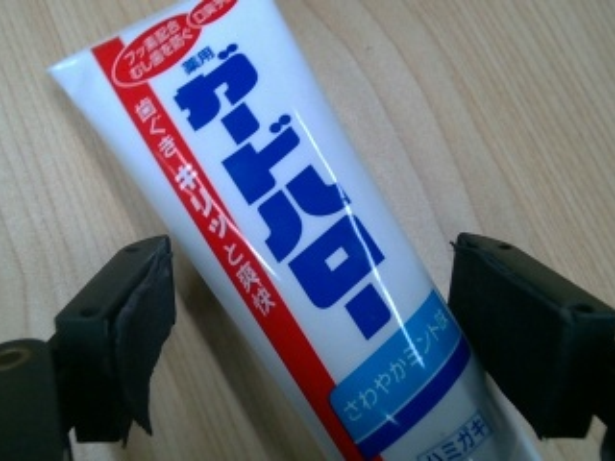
closest to lens, the spot at pixel (502,312) or the spot at pixel (467,212): spot at pixel (502,312)
the tube near (293,219) depth value (centimetres): 8.6
the spot at pixel (531,158) camera depth (centimetres): 13.4
camera-to-spot at pixel (189,22) distance (centimetres): 9.6
